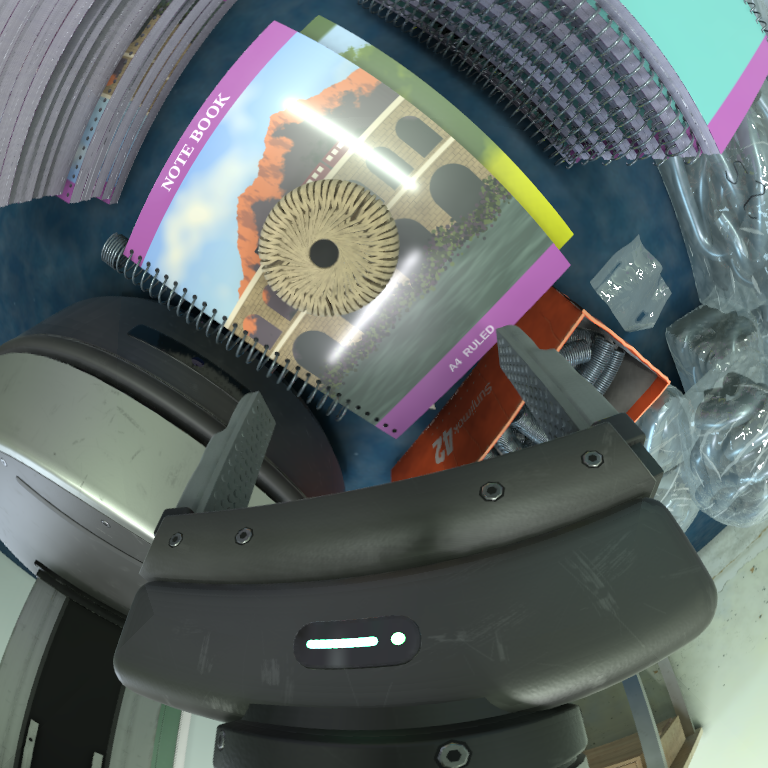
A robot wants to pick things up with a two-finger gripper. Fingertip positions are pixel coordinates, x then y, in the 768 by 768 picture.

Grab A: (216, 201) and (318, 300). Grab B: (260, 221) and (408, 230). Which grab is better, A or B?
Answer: B

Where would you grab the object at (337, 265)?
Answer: [[270, 195], [391, 293]]

